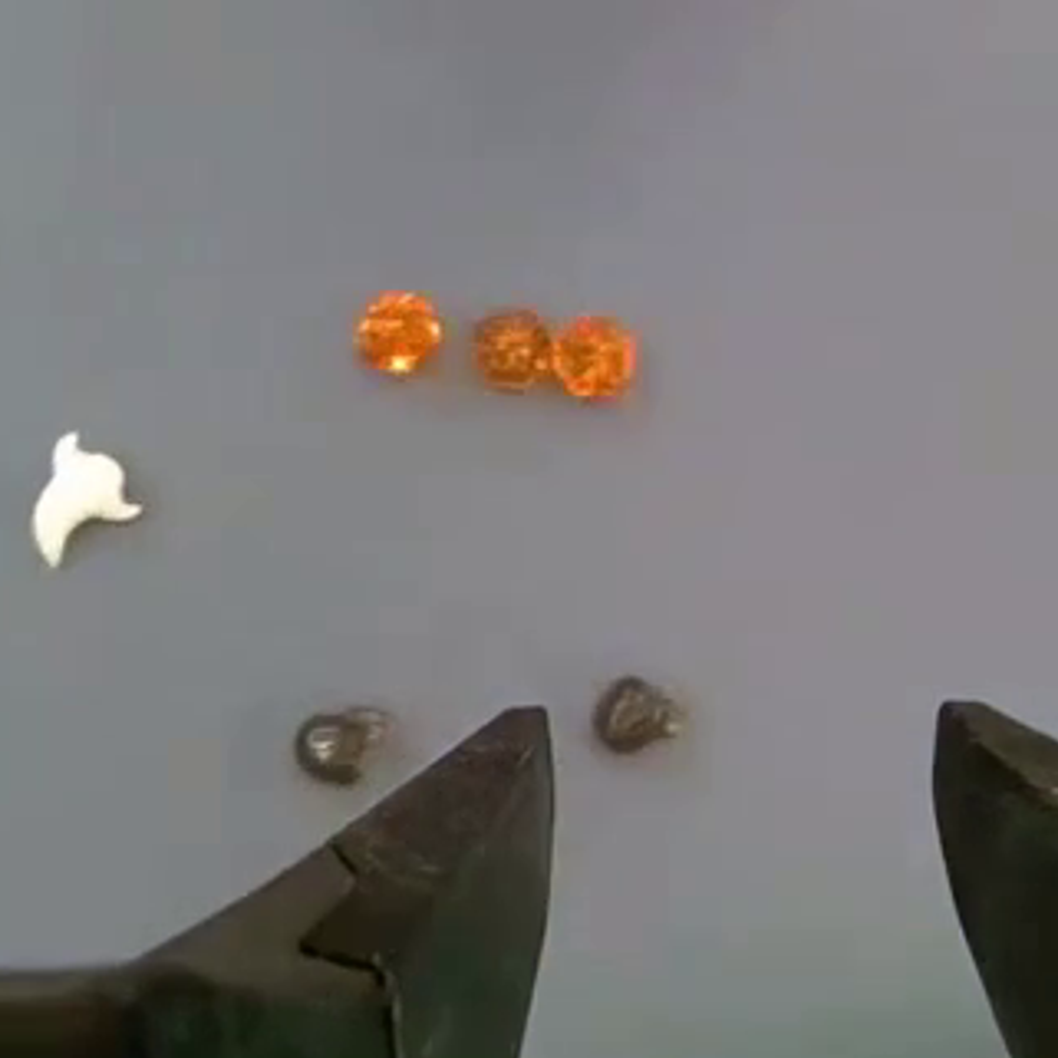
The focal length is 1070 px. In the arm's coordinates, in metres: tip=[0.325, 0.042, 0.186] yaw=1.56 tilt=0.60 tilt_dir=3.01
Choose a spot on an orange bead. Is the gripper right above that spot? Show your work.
Orange bead: at (397, 327)
Going straight down, the gripper lands at: (610, 823)
Error right in the picture ≈ -0.062 m
Error up in the picture ≈ 0.136 m
Picture right, in the arm's axes = (cos(yaw), sin(yaw)) = (cos(1.56), sin(1.56)) = (0.011, 1.000)
Picture up, in the arm's axes = (-sin(yaw), cos(yaw)) = (-1.000, 0.011)
Move = error right * picture right + error up * picture up = -0.062 * (0.011, 1.000) + 0.136 * (-1.000, 0.011) = (-0.137, -0.061) m
New position = tip + move = (0.325, 0.042) + (-0.137, -0.061) = (0.188, -0.019) m
Length of the move = sqrt((-0.137)^2 + (-0.061)^2) = 0.150 m
Lined up (within 0.02 m)? 0.150 >= 0.02, so no
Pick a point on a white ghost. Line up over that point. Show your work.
White ghost: at (84, 496)
Going straight down, the gripper lands at: (610, 823)
Error right in the picture ≈ -0.143 m
Error up in the picture ≈ 0.084 m
Picture right, in the arm's axes = (cos(yaw), sin(yaw)) = (cos(1.56), sin(1.56)) = (0.011, 1.000)
Picture up, in the arm's axes = (-sin(yaw), cos(yaw)) = (-1.000, 0.011)
Move = error right * picture right + error up * picture up = -0.143 * (0.011, 1.000) + 0.084 * (-1.000, 0.011) = (-0.086, -0.142) m
New position = tip + move = (0.325, 0.042) + (-0.086, -0.142) = (0.239, -0.100) m
Length of the move = sqrt((-0.086)^2 + (-0.142)^2) = 0.166 m
Already lined up (within 0.02 m)? 0.166 >= 0.02, so no
